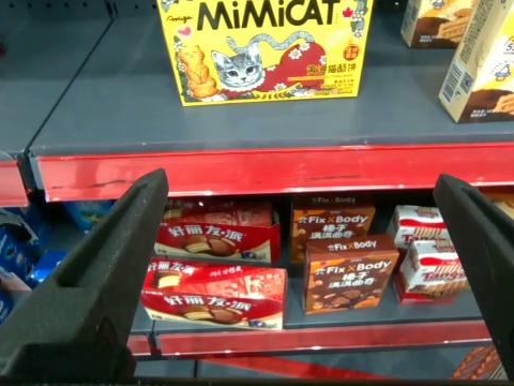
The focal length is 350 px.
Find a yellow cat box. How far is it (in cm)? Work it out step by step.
Position in the image: (260, 49)
Endpoints: (169, 53), (364, 53)
Size in the image = 364 - 169 = 195 px
Actual size ≈ 18.4 cm
Depth = focal length × actual size / size in the image = 350 × 18.4 / 195 = 33.0 cm
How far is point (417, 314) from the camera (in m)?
0.736
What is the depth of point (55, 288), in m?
0.071
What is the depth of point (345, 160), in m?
0.334
